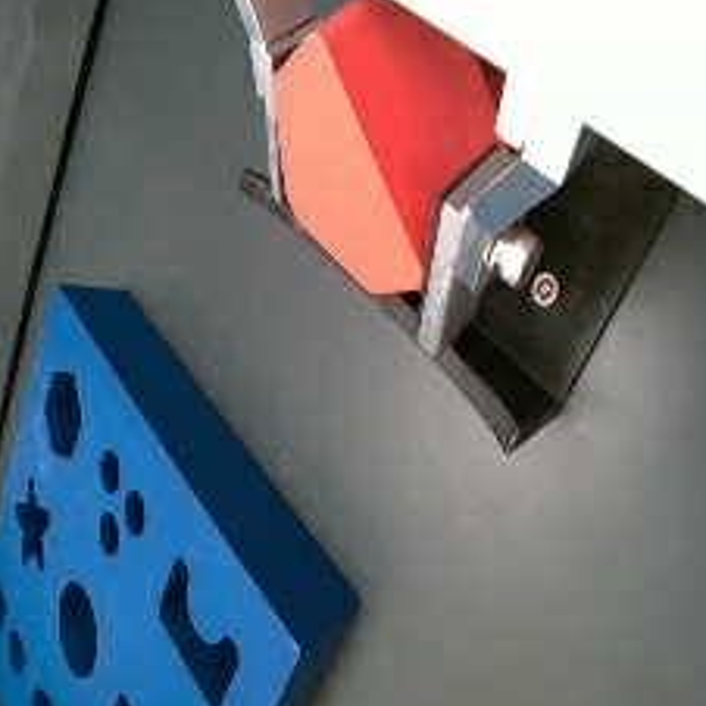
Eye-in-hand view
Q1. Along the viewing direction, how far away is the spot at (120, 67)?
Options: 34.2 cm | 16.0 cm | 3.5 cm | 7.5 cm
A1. 34.2 cm

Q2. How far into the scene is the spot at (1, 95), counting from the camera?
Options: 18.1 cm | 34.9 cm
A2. 34.9 cm

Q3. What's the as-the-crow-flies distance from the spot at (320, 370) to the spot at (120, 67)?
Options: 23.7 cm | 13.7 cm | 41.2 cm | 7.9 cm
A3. 23.7 cm

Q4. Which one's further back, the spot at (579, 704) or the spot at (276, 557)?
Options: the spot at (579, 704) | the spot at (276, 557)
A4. the spot at (276, 557)

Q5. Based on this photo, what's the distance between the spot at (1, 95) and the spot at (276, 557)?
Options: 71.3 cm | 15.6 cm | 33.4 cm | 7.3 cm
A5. 33.4 cm

